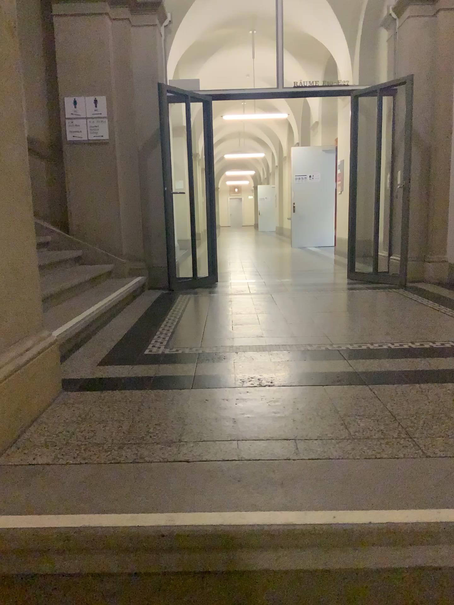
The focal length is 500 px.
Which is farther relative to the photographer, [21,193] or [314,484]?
[21,193]

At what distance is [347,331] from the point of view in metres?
3.34

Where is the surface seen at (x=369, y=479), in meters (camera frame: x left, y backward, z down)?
(-0.42, -1.47, 0.54)

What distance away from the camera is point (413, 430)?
5.87 ft

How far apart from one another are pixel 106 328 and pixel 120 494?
2.19m

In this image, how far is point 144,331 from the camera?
3490 millimetres

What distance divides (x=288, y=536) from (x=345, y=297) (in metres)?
3.46

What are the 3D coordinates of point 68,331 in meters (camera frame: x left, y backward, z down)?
(0.80, -2.57, 0.18)

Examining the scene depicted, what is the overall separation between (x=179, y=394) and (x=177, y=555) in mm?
970

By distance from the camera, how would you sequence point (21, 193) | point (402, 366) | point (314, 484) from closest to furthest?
point (314, 484) < point (21, 193) < point (402, 366)

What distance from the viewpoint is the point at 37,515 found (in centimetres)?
131

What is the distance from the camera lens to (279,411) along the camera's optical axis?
201 centimetres

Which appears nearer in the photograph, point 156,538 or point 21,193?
point 156,538

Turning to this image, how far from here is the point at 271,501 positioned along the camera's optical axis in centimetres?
137

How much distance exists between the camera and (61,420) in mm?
1958

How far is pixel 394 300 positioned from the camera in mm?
4383

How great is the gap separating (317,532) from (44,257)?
4.28 metres

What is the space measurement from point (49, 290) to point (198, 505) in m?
2.91

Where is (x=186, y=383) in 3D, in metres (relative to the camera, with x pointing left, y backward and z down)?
(0.19, -2.39, 0.41)

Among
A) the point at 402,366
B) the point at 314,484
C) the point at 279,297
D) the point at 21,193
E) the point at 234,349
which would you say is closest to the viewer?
the point at 314,484

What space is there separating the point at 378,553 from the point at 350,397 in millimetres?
870

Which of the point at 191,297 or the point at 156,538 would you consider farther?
the point at 191,297

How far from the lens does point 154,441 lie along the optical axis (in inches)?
69.3
